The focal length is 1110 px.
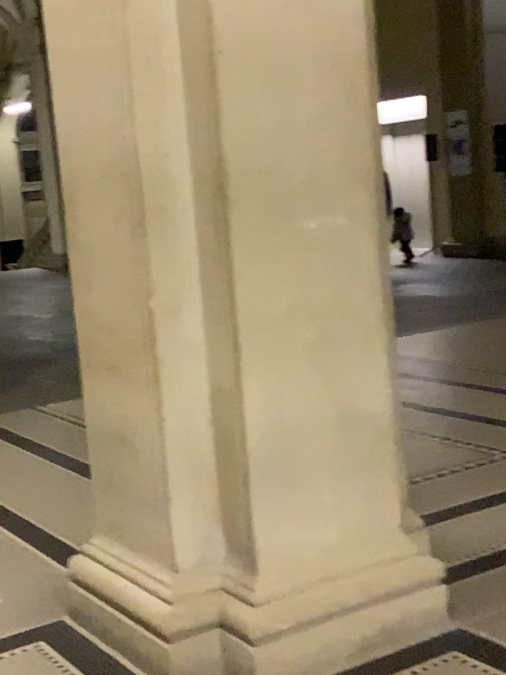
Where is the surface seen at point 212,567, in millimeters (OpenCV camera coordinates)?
(-122, 674, 3283)

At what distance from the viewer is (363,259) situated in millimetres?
3301

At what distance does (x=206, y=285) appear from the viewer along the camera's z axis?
3156mm

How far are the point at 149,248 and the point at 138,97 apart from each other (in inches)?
17.0

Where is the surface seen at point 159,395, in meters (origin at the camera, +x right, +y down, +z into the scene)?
(-0.27, 0.17, 3.20)

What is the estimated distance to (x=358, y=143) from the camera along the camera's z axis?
3.28m

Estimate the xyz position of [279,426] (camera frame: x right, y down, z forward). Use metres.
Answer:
(0.08, 0.25, 3.19)

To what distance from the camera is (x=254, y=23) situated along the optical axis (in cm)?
303

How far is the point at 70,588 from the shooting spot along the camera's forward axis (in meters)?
3.92

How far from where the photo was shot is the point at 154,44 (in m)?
3.06

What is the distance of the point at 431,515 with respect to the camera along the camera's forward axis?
4427 millimetres

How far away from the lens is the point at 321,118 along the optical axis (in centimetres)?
318

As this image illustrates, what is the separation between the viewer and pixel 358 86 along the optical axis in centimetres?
326
